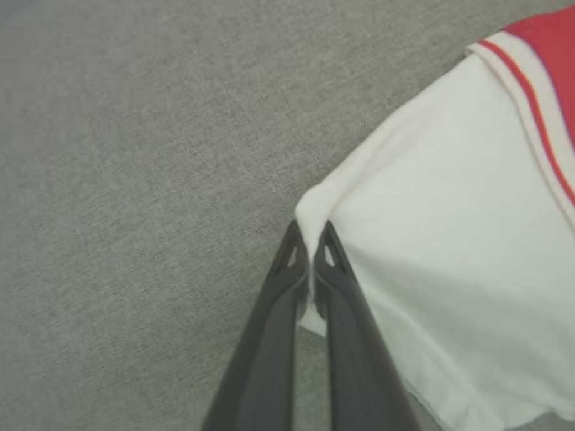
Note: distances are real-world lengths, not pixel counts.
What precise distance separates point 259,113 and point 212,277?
0.260 ft

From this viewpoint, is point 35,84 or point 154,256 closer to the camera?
point 154,256

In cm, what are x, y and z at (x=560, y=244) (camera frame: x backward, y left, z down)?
(-11.4, -10.8, 1.1)

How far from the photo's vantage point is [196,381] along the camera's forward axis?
0.462 ft

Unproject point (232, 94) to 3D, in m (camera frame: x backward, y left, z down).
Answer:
(-0.146, 0.026, -0.059)

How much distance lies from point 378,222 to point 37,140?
0.185m

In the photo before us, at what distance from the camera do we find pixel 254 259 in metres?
0.138

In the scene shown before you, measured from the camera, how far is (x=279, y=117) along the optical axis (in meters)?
0.141

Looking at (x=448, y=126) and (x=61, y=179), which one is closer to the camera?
(x=448, y=126)

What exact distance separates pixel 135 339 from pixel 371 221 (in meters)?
0.123

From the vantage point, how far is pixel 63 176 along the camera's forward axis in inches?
6.29

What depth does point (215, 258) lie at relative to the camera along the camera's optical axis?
5.56 inches

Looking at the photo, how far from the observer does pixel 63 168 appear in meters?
0.160

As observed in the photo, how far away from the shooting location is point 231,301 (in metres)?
0.139

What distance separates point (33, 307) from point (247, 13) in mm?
187

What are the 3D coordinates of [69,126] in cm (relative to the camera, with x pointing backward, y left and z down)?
(-16.3, 11.6, -4.8)

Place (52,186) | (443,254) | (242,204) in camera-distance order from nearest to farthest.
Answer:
(443,254) < (242,204) < (52,186)

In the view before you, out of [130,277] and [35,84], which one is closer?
[130,277]

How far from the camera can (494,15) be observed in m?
0.128

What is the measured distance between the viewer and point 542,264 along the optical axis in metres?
0.113

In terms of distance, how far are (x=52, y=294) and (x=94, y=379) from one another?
0.158ft

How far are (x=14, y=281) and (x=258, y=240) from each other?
0.137 m

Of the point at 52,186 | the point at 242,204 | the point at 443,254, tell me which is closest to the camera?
the point at 443,254
